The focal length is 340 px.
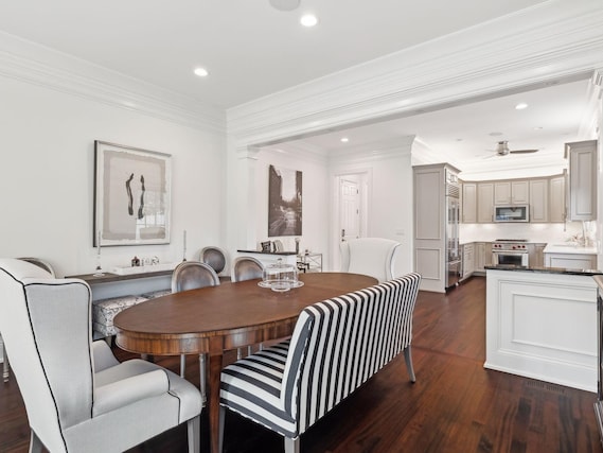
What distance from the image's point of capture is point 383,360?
2.18 m

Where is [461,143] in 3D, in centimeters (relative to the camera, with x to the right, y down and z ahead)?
(302, -156, 629)

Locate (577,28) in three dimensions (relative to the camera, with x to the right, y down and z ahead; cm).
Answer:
(201, -144, 242)

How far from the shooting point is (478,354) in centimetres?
310

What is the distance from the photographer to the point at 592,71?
2.43 m

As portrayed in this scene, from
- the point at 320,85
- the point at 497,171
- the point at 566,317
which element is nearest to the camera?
the point at 566,317

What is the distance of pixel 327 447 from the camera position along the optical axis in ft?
6.02

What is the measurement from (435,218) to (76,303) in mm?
5701

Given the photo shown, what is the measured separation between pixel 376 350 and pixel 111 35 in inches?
132

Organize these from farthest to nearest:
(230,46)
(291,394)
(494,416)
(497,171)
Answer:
(497,171), (230,46), (494,416), (291,394)

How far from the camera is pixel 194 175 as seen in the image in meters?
4.54

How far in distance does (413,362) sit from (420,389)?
505 mm

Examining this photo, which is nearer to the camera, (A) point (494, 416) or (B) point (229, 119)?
(A) point (494, 416)

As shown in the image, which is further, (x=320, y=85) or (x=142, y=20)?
(x=320, y=85)

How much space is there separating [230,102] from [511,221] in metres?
6.53

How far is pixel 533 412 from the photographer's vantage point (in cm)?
216

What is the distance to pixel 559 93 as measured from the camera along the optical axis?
3.96 m

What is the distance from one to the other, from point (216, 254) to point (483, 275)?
6339 millimetres

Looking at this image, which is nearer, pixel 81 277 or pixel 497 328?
pixel 497 328

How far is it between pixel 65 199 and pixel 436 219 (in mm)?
5378

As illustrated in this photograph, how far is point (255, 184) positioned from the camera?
5153mm

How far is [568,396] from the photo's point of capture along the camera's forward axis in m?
2.36

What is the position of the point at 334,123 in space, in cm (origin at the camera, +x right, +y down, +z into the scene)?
(37, -117, 379)
